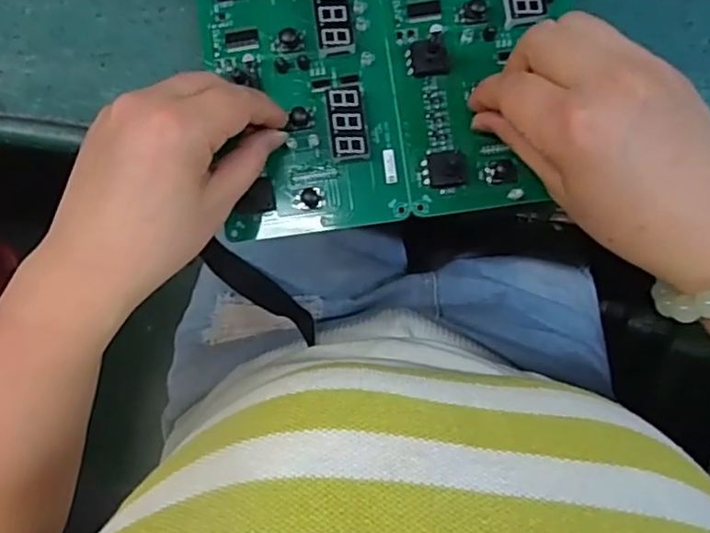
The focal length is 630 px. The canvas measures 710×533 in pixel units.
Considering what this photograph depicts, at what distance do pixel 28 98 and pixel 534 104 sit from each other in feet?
0.931

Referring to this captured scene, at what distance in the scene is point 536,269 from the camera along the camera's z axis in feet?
1.900

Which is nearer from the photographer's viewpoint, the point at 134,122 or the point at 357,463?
the point at 357,463

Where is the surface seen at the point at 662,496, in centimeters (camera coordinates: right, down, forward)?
(10.5, 7.9, 22.9)

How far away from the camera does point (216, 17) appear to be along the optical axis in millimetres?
340

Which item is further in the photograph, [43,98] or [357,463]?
[43,98]

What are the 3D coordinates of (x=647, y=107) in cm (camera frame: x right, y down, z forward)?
(11.6, -6.4, 25.8)

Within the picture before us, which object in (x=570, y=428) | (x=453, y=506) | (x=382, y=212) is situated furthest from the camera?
(x=382, y=212)

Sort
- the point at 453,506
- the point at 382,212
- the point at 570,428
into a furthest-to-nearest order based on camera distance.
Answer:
1. the point at 382,212
2. the point at 570,428
3. the point at 453,506

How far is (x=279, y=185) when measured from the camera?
33.6 centimetres

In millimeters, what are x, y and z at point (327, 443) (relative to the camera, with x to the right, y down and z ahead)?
(-10, 62, 225)

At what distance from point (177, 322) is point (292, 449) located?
1.188 feet

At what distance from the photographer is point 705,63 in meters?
0.369

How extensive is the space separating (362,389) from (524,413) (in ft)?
0.205

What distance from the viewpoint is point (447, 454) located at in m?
0.228

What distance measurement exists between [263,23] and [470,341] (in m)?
0.268

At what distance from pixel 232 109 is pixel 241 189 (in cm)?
4.3

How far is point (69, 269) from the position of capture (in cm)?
25.5

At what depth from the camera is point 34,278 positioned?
0.263 metres

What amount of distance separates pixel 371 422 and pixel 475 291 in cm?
31.0

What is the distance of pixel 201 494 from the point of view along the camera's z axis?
214 mm

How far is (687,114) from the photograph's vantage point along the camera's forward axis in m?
0.266
